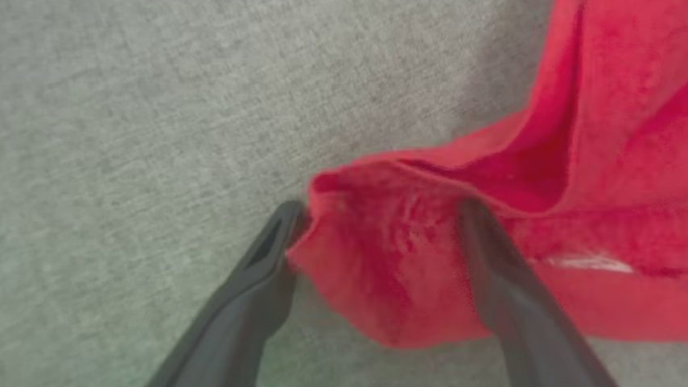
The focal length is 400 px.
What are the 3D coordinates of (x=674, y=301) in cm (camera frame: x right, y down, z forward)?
(7.8, 2.6, 8.2)

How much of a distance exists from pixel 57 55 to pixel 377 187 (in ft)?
0.294

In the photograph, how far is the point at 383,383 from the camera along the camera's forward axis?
0.092 meters

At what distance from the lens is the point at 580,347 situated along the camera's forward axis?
2.35 inches

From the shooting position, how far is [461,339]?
9.1 centimetres

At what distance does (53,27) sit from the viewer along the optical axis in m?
0.110

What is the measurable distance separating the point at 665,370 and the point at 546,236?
0.049 meters

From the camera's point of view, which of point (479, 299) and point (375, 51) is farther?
point (375, 51)

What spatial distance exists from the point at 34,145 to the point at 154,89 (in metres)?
0.032

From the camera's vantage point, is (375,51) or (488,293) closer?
(488,293)

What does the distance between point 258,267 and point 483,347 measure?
2.20 inches

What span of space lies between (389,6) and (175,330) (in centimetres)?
9.7

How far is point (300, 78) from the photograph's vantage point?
0.339 feet

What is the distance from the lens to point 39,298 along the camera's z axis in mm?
98

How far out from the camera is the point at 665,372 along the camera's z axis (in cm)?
9.1

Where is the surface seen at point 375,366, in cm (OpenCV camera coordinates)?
(0.7, 4.0, 9.2)

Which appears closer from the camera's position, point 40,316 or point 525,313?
point 525,313

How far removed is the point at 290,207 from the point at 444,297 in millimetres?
42

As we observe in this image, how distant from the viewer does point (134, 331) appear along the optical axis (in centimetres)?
9.6

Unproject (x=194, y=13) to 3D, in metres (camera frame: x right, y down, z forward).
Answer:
(-0.039, -0.048, 0.108)

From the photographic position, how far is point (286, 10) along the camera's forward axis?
0.351 feet
